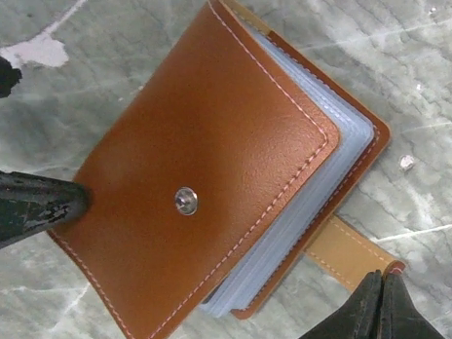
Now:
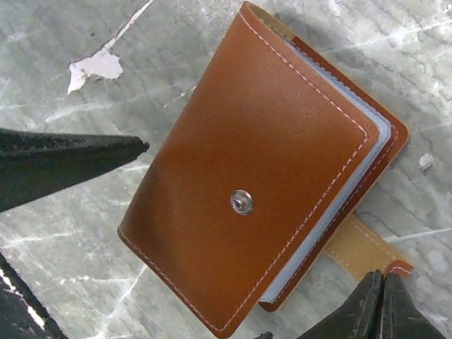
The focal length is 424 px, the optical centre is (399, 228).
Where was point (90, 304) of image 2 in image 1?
[27, 317]
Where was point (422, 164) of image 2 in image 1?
[403, 165]
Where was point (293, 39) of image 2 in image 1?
[269, 34]
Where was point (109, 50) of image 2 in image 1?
[51, 34]
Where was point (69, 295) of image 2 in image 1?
[0, 309]
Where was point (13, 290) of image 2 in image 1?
out of view
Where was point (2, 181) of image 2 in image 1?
moved
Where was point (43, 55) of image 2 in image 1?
out of view
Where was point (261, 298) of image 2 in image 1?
moved
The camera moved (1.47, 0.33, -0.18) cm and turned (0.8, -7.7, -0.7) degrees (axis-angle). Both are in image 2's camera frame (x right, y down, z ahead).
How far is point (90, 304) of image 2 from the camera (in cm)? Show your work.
Same point in image 1: (27, 317)
Lens distortion: too large to triangulate
Depth ≈ 22.3 cm
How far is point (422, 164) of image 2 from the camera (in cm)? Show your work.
Same point in image 1: (403, 165)
Lens distortion: small
With the camera's turn undone = (403, 165) rotated by (-0.8, 7.7, 0.7) degrees = (461, 171)
Disparity in x = 461 - 422 = 39 px
Pixels from centre = 461 - 399 = 62 px
Depth = (focal length × move right - pixels from centre × move ahead) / disparity = (424 × 1.47 - 62 × (-0.18)) / 39 = (623.28 - (-11.16)) / 39 = 634.44 / 39 = 16.3 cm
